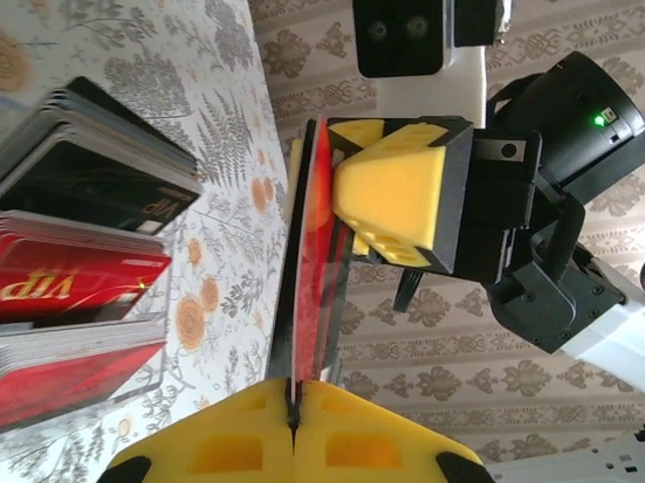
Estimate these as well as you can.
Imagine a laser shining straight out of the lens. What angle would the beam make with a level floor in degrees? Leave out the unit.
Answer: 13
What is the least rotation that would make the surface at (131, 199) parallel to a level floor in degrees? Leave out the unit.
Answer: 62
